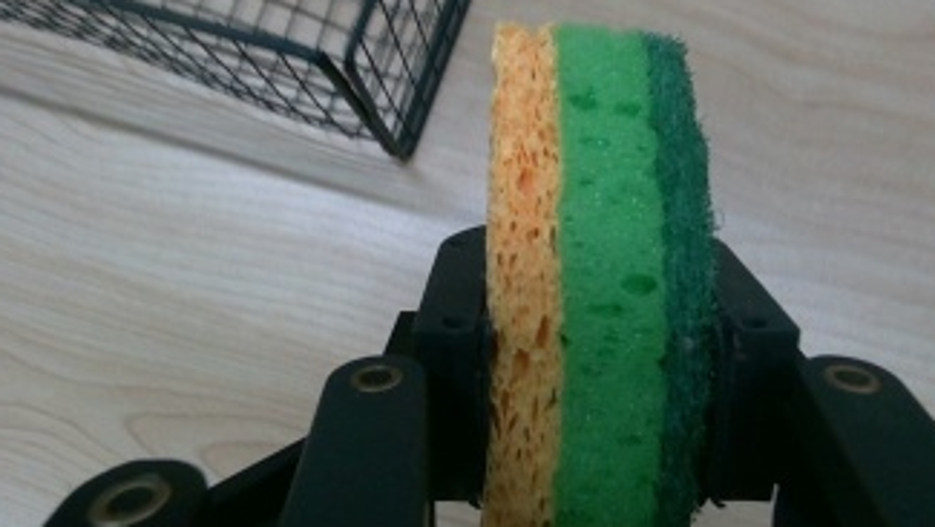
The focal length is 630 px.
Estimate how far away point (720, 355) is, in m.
0.077
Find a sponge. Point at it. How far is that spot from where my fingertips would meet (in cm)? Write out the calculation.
Where the fingertips would meet: pixel (574, 272), depth ≈ 11.2 cm
Sponge: pixel (599, 226), depth ≈ 7.4 cm
Ahead = object depth - fingertip depth = 7.4 - 11.2 = -3.8 cm
Right of the fingertips ≈ 0.0 cm
Down from the fingertips ≈ -0.8 cm
Total distance = √(ahead² + right² + down²) = √((-3.8)² + 0.0² + (-0.8)²) = 3.9 cm
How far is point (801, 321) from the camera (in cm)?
20.4
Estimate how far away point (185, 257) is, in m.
0.219
